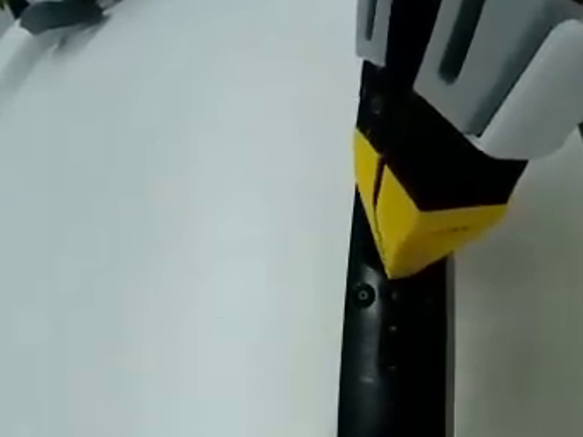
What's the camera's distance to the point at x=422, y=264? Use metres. 0.11 m
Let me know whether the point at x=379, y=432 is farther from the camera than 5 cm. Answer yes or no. yes
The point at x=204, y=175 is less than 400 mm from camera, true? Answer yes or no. yes
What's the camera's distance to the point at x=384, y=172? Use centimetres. 10 cm
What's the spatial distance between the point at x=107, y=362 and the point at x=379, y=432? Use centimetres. 13 cm
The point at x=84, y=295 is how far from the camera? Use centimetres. 17 cm
